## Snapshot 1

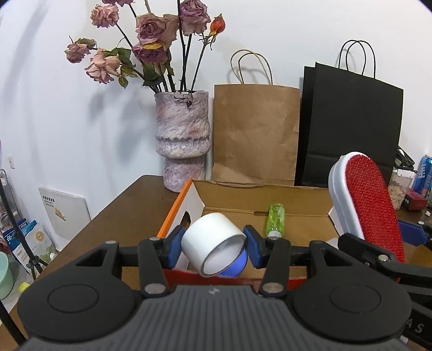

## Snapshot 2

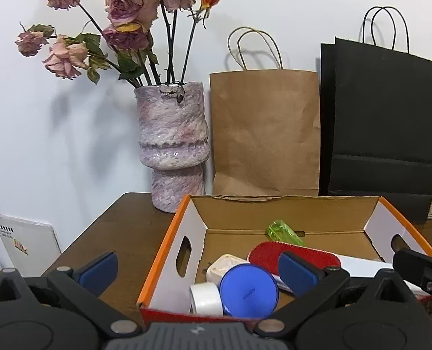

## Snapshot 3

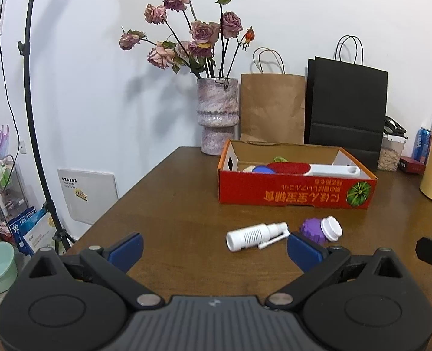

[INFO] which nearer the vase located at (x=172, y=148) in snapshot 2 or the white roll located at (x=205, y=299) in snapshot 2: the white roll
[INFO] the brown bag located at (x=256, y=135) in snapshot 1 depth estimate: 0.442 m
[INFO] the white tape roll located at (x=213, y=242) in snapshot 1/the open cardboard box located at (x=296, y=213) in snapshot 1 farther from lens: the open cardboard box
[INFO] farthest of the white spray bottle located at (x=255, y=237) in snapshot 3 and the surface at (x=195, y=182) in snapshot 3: the surface at (x=195, y=182) in snapshot 3
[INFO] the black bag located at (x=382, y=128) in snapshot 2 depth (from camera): 0.361 m
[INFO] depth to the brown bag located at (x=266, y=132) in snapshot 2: 0.440 m
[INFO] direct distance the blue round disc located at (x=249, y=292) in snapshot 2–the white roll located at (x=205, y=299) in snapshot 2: 0.049 m
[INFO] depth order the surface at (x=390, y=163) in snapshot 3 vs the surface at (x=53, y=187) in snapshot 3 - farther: the surface at (x=53, y=187) in snapshot 3
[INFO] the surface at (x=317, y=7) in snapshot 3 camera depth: 0.538 m
